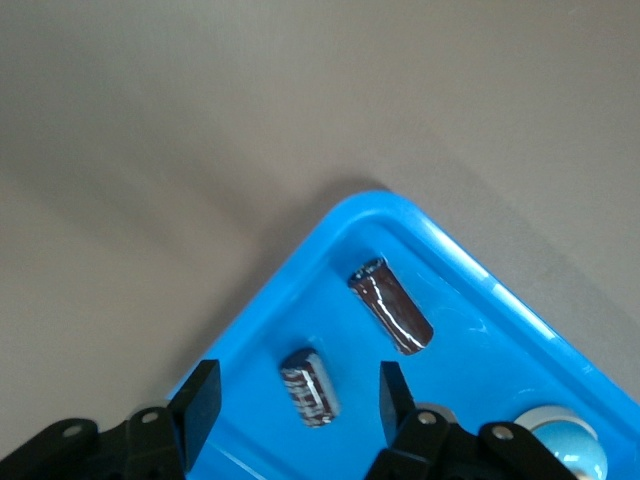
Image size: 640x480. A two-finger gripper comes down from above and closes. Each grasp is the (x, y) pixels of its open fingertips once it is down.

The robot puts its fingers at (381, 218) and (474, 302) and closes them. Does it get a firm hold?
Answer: No

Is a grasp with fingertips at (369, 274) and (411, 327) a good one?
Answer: No

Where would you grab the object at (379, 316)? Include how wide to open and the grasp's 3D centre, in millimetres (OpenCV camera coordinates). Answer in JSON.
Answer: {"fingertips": [[361, 320], [420, 281]], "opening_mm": 49, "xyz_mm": [46, 39, 267]}

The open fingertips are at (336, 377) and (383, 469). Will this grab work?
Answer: No

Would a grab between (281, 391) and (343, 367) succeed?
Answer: Yes

